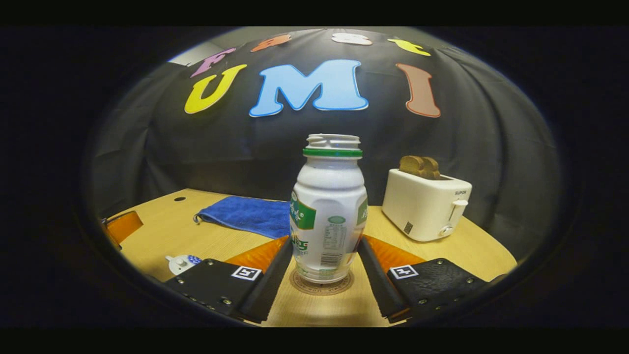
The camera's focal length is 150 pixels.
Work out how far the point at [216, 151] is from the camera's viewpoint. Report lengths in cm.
45.1 centimeters
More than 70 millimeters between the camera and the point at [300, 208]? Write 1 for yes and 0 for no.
1
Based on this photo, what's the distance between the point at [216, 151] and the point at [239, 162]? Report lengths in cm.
12.6 centimeters
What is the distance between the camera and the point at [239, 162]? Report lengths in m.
0.455 meters
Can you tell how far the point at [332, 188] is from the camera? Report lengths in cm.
9.5 centimeters
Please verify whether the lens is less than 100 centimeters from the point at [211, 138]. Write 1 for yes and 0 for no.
1
